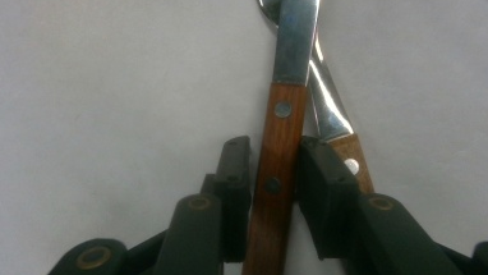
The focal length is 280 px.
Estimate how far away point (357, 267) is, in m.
0.064
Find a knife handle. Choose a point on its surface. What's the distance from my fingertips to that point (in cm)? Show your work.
Where the fingertips would meet: at (271, 155), depth ≈ 11.2 cm
Knife handle: at (274, 192), depth ≈ 8.3 cm
Ahead = object depth − fingertip depth = 8.3 − 11.2 = -2.9 cm
Right of the fingertips ≈ -0.2 cm
Down from the fingertips ≈ 0.9 cm
Distance = √(ahead² + right² + down²) = √((-2.9)² + (-0.2)² + 0.9²) = 3.0 cm
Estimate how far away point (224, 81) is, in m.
0.111
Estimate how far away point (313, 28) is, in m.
0.087
